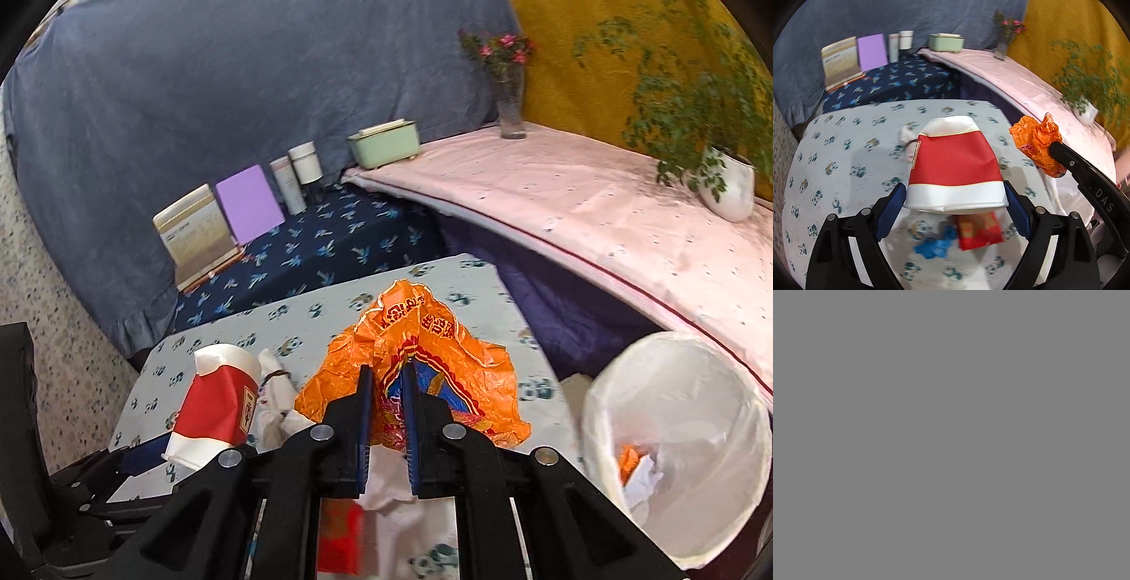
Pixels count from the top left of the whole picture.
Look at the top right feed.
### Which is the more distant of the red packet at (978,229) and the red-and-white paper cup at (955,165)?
The red packet is farther.

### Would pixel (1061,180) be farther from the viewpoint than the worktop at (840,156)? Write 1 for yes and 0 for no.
1

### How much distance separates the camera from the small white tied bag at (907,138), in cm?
I'd estimate 25.6cm.

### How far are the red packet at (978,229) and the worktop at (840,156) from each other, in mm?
Just about 310mm.

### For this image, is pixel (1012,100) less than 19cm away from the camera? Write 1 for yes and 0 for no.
0

